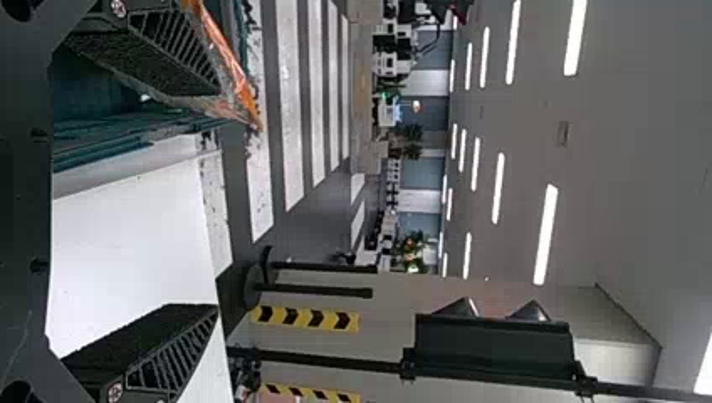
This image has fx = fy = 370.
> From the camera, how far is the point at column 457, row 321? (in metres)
1.747 m
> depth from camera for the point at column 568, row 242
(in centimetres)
355.6 cm
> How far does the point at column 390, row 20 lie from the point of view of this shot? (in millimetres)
8364 mm
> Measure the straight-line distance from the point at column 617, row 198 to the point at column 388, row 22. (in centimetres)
704.6 cm
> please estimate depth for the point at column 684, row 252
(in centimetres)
208.6 cm
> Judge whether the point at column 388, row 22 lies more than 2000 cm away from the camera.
no
